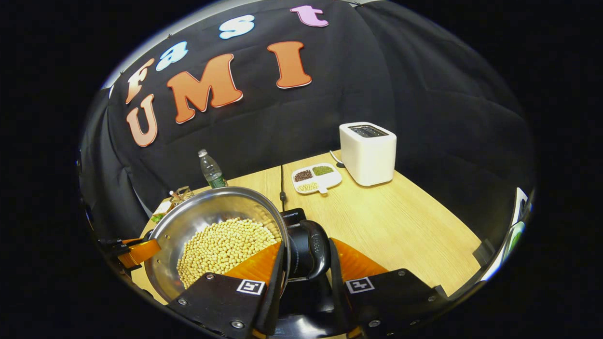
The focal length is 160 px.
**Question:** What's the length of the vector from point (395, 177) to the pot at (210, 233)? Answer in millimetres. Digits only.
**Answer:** 496

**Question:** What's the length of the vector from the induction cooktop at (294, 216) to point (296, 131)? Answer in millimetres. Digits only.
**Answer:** 468

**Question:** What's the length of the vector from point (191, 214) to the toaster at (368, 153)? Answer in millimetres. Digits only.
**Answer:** 409

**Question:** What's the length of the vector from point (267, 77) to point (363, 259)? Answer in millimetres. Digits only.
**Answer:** 694

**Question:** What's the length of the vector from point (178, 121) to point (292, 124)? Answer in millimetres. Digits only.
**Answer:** 544

